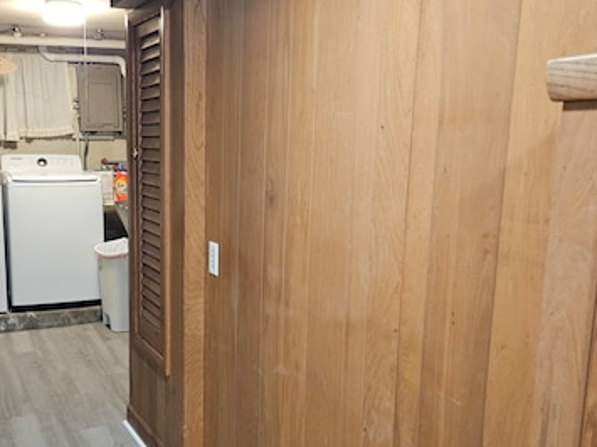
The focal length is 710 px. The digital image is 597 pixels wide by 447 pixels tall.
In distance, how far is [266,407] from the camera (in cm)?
216

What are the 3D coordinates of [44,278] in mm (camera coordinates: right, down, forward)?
(-1867, 397, 5060)

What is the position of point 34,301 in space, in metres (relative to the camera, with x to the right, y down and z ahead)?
(-1.94, 0.57, 5.04)

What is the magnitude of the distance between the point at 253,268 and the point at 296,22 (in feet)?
2.39

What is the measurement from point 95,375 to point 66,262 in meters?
1.37

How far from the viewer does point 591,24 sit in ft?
3.75

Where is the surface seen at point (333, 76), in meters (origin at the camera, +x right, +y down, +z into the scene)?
(0.08, -0.35, 1.77)

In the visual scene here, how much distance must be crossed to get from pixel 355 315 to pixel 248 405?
74cm

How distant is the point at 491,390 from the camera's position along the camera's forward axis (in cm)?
131

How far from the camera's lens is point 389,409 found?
1601 mm

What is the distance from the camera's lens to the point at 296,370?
6.50 ft

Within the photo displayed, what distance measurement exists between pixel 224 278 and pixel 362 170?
0.90 meters

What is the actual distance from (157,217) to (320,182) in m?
1.18

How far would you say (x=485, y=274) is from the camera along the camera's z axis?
4.41 ft

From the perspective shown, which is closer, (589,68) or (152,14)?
(589,68)

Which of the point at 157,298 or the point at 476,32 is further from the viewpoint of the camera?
the point at 157,298

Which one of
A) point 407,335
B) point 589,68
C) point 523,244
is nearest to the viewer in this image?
point 589,68

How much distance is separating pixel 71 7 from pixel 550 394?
436 cm

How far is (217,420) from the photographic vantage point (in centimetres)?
251

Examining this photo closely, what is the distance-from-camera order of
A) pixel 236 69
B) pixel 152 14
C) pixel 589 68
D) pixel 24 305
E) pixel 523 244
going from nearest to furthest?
pixel 589 68 → pixel 523 244 → pixel 236 69 → pixel 152 14 → pixel 24 305

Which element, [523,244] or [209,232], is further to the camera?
[209,232]

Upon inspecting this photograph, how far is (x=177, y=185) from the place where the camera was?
260cm

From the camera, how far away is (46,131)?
18.8 ft
